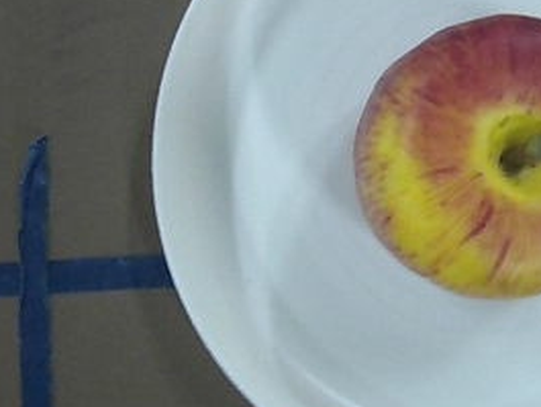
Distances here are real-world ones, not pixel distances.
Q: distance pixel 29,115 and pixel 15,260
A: ~1.7 inches
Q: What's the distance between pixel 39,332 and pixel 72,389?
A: ~0.8 inches
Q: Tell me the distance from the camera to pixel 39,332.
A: ~11.2 inches
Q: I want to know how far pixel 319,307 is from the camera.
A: ~10.7 inches
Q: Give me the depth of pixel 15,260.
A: ~11.2 inches
